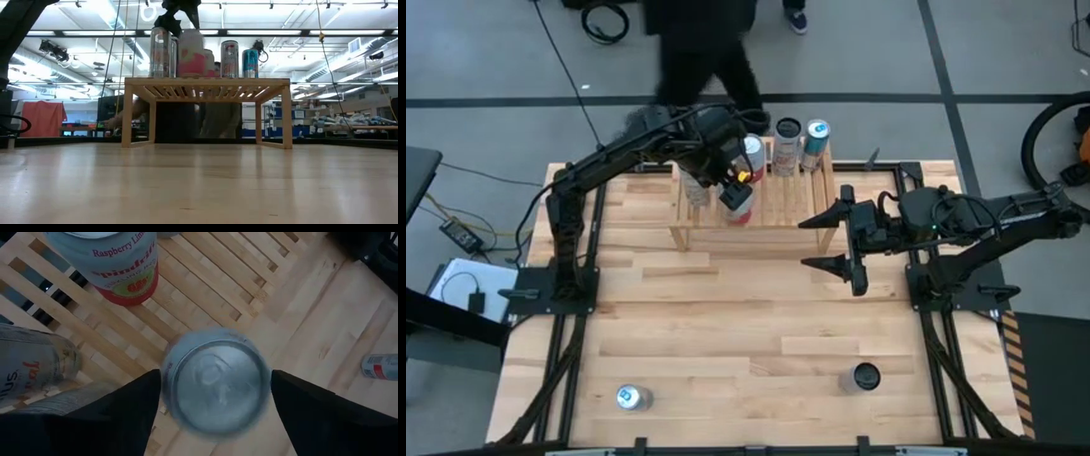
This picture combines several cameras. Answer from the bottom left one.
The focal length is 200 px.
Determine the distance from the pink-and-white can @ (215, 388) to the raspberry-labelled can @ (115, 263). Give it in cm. About 9.3 cm
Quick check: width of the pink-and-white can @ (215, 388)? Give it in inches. About 2.2 in
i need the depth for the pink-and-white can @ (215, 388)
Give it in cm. About 9.5 cm
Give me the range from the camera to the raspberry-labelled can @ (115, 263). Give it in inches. About 4.7 in
